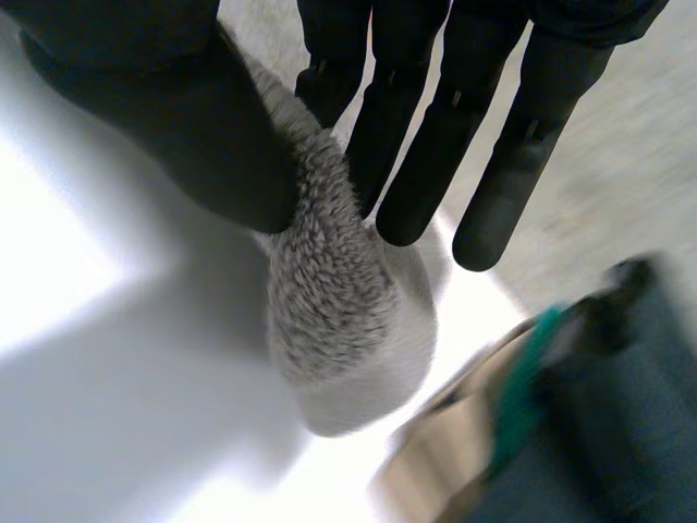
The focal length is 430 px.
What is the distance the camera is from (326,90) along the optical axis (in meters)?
0.126

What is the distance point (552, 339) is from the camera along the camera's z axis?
27.4 cm

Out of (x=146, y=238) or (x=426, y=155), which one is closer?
(x=426, y=155)

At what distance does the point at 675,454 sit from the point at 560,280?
42.3 centimetres

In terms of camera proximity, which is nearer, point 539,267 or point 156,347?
point 156,347

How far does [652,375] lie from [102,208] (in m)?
0.259

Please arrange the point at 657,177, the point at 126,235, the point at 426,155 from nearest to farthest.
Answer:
the point at 426,155, the point at 126,235, the point at 657,177

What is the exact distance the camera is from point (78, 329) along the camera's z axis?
0.535ft

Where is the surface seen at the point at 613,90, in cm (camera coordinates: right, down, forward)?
(30.5, -18.9, 48.2)

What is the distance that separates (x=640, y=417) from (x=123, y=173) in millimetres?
266

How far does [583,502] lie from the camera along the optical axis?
0.581 feet

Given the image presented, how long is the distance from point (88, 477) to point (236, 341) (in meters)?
0.085

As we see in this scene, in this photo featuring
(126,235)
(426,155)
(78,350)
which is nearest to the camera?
(426,155)

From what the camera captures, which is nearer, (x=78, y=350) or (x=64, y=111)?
(x=78, y=350)

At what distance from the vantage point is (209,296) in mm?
216

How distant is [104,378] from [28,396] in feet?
0.078

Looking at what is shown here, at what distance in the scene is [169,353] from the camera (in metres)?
0.183

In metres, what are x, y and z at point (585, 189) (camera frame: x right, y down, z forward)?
(0.293, -0.084, 0.518)

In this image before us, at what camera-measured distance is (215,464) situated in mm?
168

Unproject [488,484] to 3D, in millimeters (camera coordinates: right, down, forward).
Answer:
(68, 107, 201)

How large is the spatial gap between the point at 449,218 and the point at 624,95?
243mm

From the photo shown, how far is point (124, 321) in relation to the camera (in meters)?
0.177

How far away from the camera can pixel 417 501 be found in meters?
0.212
